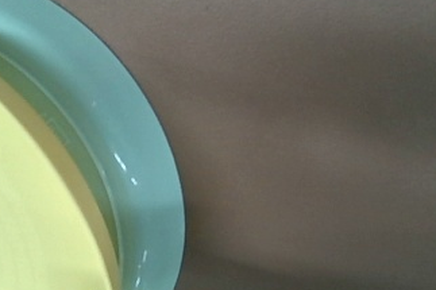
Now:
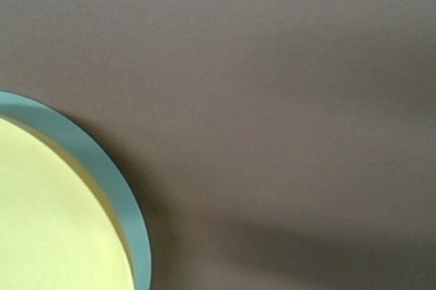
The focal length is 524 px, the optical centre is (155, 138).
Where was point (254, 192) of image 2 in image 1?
[366, 129]
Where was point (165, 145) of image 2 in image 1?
[224, 50]
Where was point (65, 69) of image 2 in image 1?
out of view
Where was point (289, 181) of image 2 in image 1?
[430, 112]
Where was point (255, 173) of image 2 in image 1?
[373, 98]
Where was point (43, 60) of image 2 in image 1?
out of view
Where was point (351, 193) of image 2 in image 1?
out of view
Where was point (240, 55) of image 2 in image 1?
out of view
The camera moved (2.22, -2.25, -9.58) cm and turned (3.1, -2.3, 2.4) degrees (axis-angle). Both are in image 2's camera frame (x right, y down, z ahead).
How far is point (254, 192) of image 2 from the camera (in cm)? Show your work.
In image 1: (366, 129)
Lens distortion: small
Corrected for the turn = (366, 129) rotated by (-3.1, 2.3, -2.4) degrees = (391, 148)
Disparity in x = 391 - 254 = 137 px
Pixels from centre = 391 - 155 = 236 px
Depth = (focal length * move right - pixels from centre * move ahead) / disparity = (524 * 2.22 - 236 * (-9.58)) / 137 = (1163.28 - (-2260.88)) / 137 = 3424.16 / 137 = 25.0 cm
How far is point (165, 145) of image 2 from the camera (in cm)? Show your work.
In image 1: (224, 50)
Lens distortion: small
Corrected for the turn = (224, 50) rotated by (-3.1, 2.3, -2.4) degrees = (242, 75)
Disparity in x = 242 - 165 = 77 px
Pixels from centre = 242 - 155 = 87 px
Depth = (focal length * move right - pixels from centre * move ahead) / disparity = (524 * 2.22 - 87 * (-9.58)) / 77 = (1163.28 - (-833.46)) / 77 = 1996.74 / 77 = 25.9 cm
